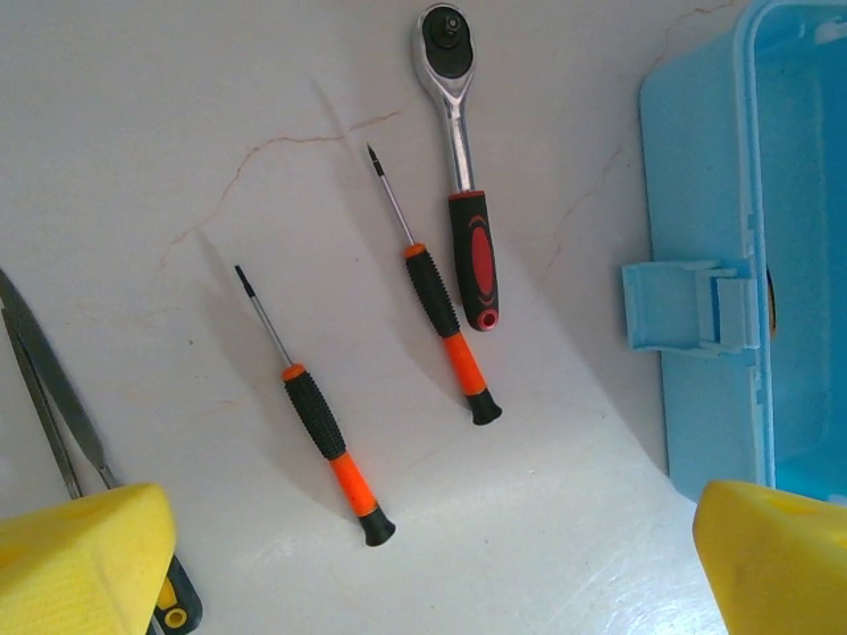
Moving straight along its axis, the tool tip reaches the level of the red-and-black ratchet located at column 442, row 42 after 19.0 cm.
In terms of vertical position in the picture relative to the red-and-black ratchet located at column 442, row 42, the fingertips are further down.
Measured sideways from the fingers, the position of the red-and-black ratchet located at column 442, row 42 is 0.5 cm right.
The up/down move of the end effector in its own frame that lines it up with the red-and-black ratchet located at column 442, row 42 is 8.2 cm up.
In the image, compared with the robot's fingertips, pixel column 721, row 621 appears lower.
